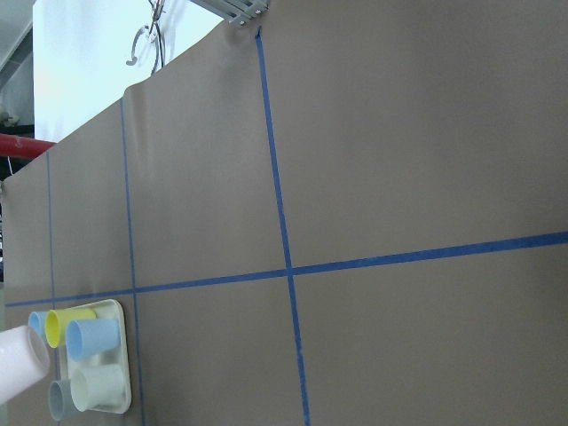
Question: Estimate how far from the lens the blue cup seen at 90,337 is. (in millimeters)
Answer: 766

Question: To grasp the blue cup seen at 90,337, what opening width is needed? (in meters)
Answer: 0.071

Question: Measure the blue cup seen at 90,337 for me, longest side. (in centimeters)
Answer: 10.7

